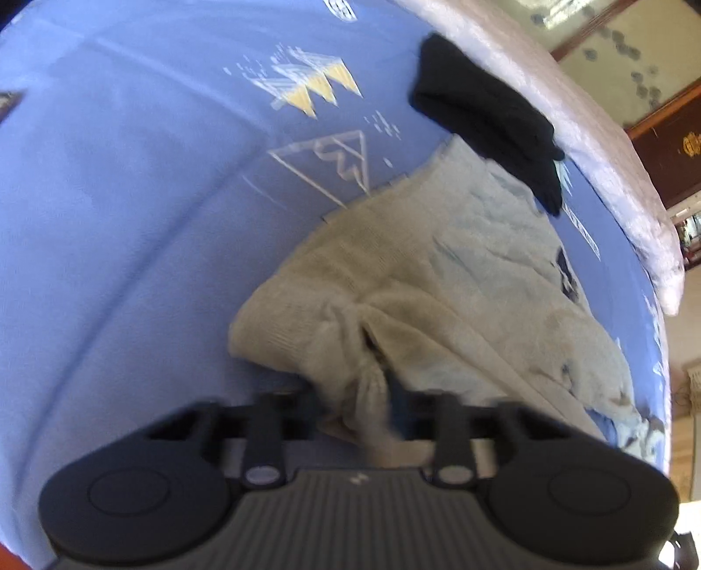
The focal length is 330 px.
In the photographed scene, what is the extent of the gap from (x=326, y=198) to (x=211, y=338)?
4.78 inches

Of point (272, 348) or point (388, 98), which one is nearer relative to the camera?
point (272, 348)

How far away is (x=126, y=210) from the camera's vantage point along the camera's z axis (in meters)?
0.143

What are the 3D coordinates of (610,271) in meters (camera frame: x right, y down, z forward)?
(0.441, -0.061, 0.455)

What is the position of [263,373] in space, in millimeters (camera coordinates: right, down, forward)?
(-48, 34, 156)

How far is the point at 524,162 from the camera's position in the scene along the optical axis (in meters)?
0.366

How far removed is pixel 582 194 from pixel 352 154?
54.6cm

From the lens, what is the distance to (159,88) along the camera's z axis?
6.80 inches

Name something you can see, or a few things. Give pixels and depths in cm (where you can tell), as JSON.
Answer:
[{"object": "blue bedspread", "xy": [132, 219], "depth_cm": 14.4}, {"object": "grey pants", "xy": [438, 281]}]

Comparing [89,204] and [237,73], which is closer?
[89,204]

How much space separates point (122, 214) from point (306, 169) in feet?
0.420

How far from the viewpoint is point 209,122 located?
0.188 metres

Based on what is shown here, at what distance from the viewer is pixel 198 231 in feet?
0.532

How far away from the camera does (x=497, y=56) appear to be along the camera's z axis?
53.4cm

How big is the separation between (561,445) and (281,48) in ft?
1.242

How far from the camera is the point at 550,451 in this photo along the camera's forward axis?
0.204 ft

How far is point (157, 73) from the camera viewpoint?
0.572ft

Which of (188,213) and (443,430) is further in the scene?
(188,213)
